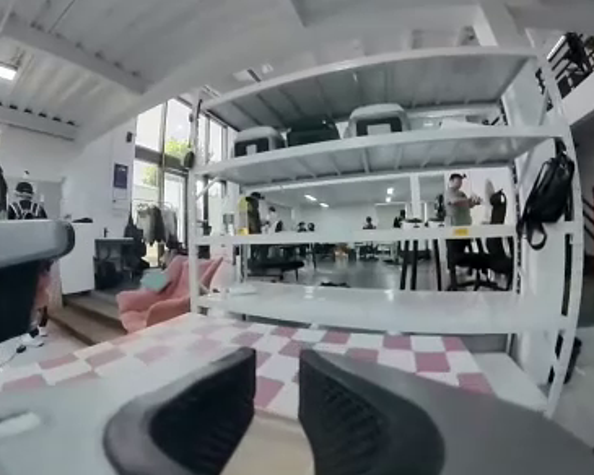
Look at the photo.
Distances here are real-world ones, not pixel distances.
the point at <87, 77> to the point at <422, 156> straight line ... 3.58 m
distance camera to the point at <155, 21> ... 1.53 m
nearer to lens (the point at <422, 156> / the point at <134, 78>) ... The point at <422, 156>
the point at <313, 291> camera range ... 1.67 m
the point at <61, 309> camera depth ... 2.42 m
the point at <163, 54> distance from viewpoint ... 1.99 m
